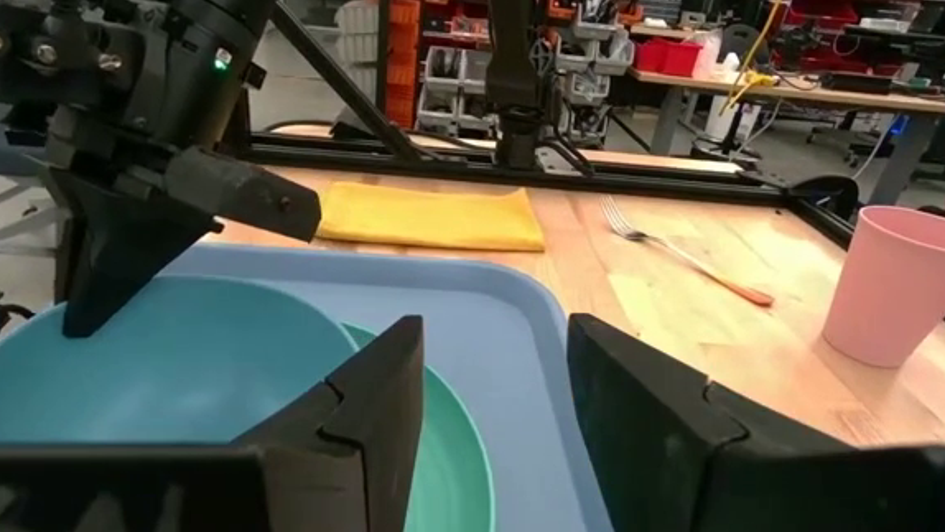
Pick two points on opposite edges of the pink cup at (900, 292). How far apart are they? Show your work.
Actual span ≈ 12.3 cm
Opposite edges: (877, 365), (925, 214)
Span in pixels = √((925 - 877)² + (365 - 214)²) = 158 px
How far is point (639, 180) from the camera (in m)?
0.68
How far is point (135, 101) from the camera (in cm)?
21.0
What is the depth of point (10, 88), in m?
0.17
